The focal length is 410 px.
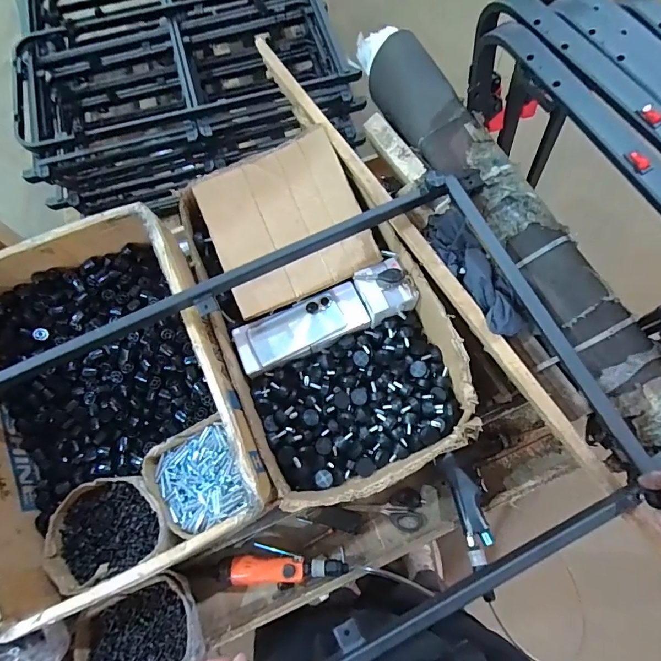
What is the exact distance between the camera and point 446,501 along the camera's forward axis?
71.1 centimetres

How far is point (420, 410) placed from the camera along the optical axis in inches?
25.85

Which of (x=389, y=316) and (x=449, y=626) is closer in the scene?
(x=449, y=626)

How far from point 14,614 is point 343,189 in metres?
0.743

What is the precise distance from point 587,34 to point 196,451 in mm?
773

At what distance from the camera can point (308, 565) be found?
65.3 centimetres

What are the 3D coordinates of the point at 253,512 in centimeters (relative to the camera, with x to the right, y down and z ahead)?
(-9.7, 22.9, 51.9)

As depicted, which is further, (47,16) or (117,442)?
(47,16)

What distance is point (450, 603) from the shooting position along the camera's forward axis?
1.489 ft

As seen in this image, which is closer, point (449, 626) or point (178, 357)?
point (449, 626)

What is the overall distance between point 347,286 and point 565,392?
1.215 ft

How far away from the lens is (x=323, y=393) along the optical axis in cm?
68.2

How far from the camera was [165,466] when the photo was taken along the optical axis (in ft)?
2.105

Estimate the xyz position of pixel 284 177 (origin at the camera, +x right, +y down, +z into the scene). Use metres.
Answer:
(-0.080, -0.266, 0.718)

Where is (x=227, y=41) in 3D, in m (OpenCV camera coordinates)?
(-0.424, -1.193, 1.705)

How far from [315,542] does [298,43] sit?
169.5cm

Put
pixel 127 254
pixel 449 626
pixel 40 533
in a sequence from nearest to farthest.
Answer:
pixel 449 626 → pixel 40 533 → pixel 127 254

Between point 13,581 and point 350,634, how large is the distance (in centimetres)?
43.3

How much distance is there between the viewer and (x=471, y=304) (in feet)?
1.955

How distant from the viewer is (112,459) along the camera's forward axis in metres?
0.646

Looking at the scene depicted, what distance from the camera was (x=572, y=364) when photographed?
540 millimetres

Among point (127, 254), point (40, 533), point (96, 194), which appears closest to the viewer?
point (40, 533)

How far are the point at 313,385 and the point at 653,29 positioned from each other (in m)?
0.646
